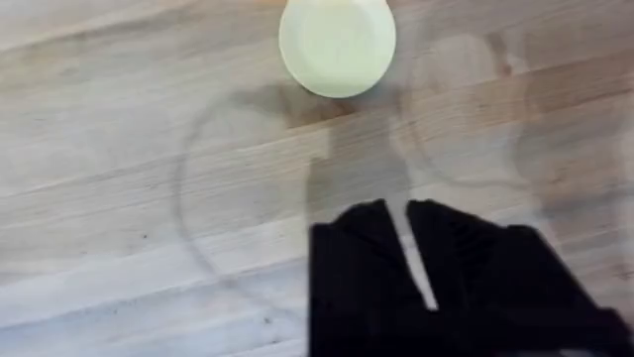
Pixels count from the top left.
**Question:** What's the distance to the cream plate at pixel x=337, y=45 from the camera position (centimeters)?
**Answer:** 36.1 cm

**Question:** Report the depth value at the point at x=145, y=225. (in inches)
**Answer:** 15.1 in

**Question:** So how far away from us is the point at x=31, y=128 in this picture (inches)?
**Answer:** 14.4 in

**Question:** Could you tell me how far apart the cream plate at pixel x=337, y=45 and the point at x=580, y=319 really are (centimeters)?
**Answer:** 31.5 cm

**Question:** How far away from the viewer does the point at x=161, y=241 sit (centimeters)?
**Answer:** 38.7 cm

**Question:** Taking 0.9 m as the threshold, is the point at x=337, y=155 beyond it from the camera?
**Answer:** no

